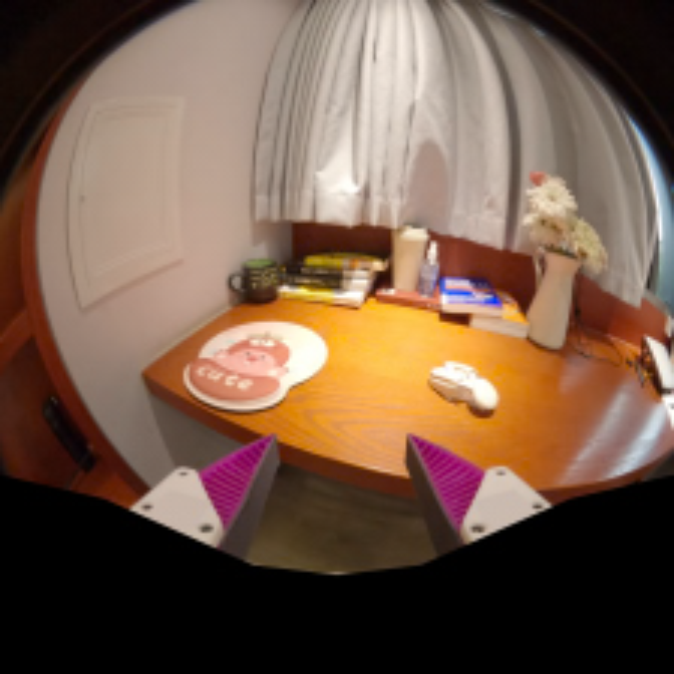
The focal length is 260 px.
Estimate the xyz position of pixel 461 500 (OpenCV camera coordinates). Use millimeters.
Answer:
(48, 64, 78)

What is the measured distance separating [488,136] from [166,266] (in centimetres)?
73.3

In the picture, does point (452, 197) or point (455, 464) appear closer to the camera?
point (455, 464)

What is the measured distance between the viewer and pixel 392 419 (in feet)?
1.049

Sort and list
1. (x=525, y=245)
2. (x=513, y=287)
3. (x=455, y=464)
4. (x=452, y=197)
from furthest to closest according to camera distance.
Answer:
(x=513, y=287) → (x=452, y=197) → (x=525, y=245) → (x=455, y=464)

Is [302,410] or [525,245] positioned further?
[525,245]

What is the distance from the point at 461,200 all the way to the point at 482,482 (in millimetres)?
702

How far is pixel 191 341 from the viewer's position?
47.2 cm

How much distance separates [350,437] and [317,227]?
25.93 inches

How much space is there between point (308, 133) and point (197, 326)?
0.504 meters

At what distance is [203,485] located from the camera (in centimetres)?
8.7

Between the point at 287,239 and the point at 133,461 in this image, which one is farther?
the point at 287,239

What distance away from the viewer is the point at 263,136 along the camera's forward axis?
19.67 inches

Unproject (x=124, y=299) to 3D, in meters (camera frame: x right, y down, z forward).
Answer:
(-0.353, -0.061, 0.325)

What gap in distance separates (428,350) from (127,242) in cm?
55.9

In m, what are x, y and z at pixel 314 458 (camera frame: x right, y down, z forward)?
(-0.027, 0.143, 0.283)

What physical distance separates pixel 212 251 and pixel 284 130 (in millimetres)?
369

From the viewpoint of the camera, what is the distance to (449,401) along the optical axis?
1.130 feet

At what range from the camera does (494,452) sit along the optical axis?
25.8 cm

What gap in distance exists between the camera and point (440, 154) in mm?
462

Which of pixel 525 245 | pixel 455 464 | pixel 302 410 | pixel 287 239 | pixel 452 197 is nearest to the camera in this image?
pixel 455 464

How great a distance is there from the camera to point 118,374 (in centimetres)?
32.9

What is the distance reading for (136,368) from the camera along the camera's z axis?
37.1cm
